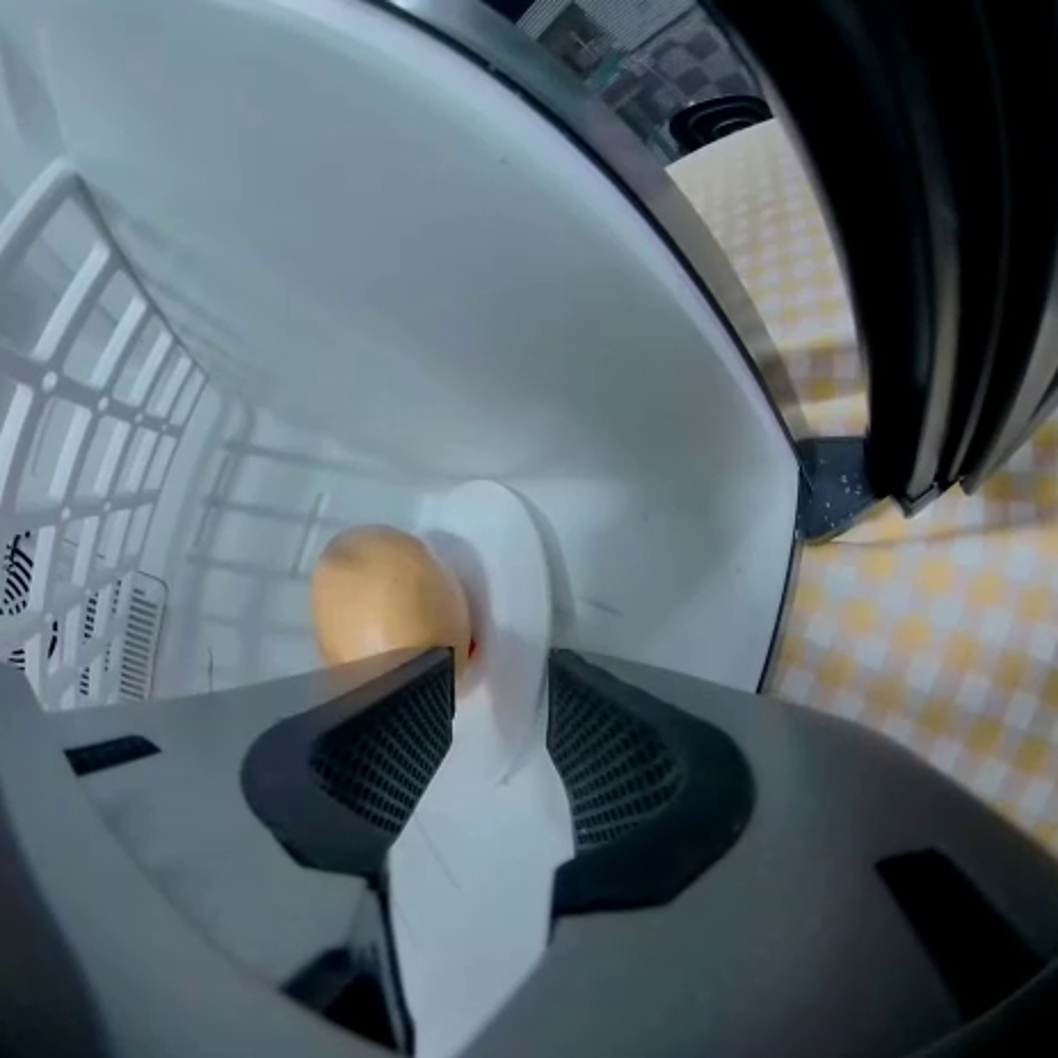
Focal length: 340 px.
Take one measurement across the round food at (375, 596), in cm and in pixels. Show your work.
True span ≈ 5.4 cm
Opposite edges: (311, 596), (465, 596)
Span in the image = 465 - 311 = 154 px
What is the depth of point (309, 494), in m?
0.19
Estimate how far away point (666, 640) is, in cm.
8.8
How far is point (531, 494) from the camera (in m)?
0.15
